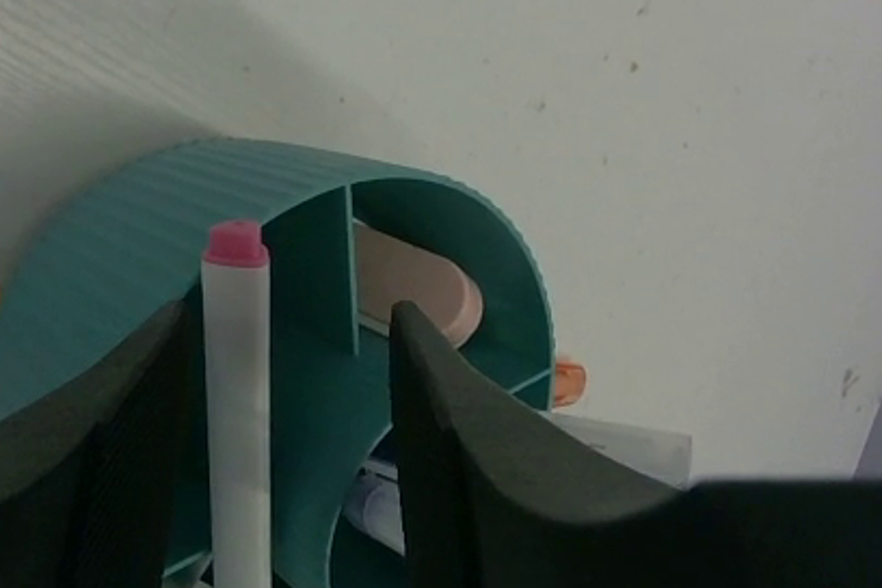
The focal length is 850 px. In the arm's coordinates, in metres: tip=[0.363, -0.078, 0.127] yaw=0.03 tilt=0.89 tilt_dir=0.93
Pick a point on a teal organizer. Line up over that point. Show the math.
Teal organizer: at (119, 251)
Where the gripper would land: (230, 331)
Offset right in the image: about -0.001 m
Offset up in the image: about 0.007 m
Image right, in the arm's axes = (cos(yaw), sin(yaw)) = (cos(0.03), sin(0.03)) = (1.000, 0.030)
Image up, in the arm's axes = (-sin(yaw), cos(yaw)) = (-0.030, 1.000)
Move = offset right * image right + offset up * image up = -0.001 * (1.000, 0.030) + 0.007 * (-0.030, 1.000) = (-0.001, 0.007) m
New position = tip + move = (0.363, -0.078) + (-0.001, 0.007) = (0.362, -0.071) m
Distance to move = sqrt((-0.001)^2 + 0.007^2) = 0.007 m
Lined up to begin with (within 0.02 m)? 0.007 < 0.02, so yes
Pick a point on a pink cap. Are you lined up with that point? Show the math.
Pink cap: at (234, 241)
Where the gripper would land: (230, 331)
Offset right in the image: about 0.003 m
Offset up in the image: about 0.017 m
Image right, in the arm's axes = (cos(yaw), sin(yaw)) = (cos(0.03), sin(0.03)) = (1.000, 0.030)
Image up, in the arm's axes = (-sin(yaw), cos(yaw)) = (-0.030, 1.000)
Move = offset right * image right + offset up * image up = 0.003 * (1.000, 0.030) + 0.017 * (-0.030, 1.000) = (0.002, 0.017) m
New position = tip + move = (0.363, -0.078) + (0.002, 0.017) = (0.365, -0.061) m
Distance to move = sqrt(0.002^2 + 0.017^2) = 0.017 m
Lined up (within 0.02 m)? 0.017 < 0.02, so yes
